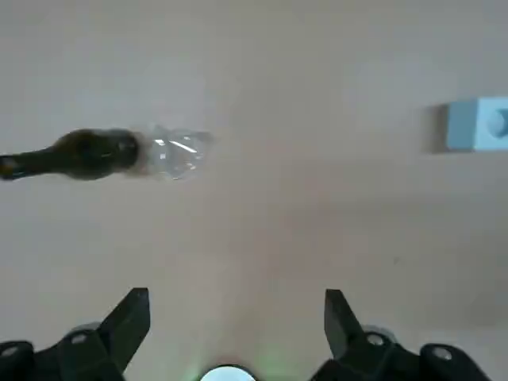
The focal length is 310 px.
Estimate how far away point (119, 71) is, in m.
0.593
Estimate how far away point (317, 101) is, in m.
0.604
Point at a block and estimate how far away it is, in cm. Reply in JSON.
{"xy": [477, 121], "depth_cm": 53.2}
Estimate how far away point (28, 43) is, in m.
0.583
